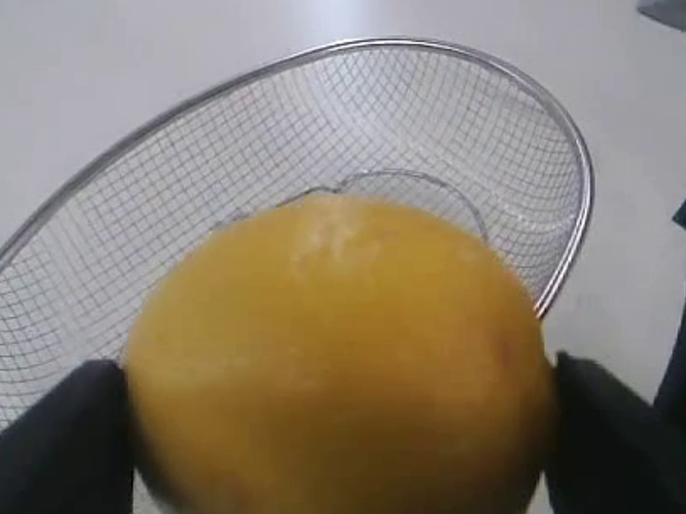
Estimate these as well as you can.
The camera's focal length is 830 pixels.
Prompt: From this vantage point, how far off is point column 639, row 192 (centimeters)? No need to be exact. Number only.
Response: 46

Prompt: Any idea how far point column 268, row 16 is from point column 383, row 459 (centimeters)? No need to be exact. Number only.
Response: 53

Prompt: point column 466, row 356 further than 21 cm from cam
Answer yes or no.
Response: No

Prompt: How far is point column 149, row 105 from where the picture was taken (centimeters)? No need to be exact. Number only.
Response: 53

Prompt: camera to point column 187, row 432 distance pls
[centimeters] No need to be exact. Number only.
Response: 10

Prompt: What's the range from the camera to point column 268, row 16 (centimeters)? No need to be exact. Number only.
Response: 59

